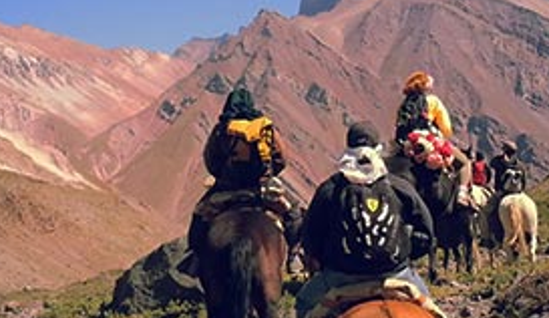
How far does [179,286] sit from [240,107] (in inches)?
145

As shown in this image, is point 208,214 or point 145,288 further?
point 145,288

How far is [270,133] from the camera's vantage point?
10.7 metres

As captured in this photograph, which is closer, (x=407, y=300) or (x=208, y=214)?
(x=407, y=300)

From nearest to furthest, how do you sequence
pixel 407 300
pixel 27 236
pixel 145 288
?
pixel 407 300 → pixel 145 288 → pixel 27 236

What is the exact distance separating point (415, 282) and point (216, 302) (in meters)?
2.89

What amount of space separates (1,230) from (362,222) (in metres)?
63.5

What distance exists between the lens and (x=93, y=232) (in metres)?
76.6

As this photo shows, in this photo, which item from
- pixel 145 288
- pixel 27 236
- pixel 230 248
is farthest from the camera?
pixel 27 236

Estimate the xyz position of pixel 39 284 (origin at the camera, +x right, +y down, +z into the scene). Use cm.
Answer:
(-1588, 848, 5824)

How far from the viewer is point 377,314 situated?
6.70 meters

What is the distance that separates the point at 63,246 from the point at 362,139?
2564 inches

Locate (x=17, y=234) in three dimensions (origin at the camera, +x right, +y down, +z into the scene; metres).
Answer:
(-20.15, 5.90, 67.51)

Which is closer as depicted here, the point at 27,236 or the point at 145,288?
the point at 145,288

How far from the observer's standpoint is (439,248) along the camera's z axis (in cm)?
1697

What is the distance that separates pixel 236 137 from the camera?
1055cm

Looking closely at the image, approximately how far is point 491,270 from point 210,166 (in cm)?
609

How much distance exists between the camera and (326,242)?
300 inches

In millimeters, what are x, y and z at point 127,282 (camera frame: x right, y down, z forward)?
(-2317, 1953, 13621)

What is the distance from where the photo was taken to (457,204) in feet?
51.1

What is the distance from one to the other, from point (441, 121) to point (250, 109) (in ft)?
14.1

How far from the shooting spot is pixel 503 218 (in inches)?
648

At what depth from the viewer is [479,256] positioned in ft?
57.9
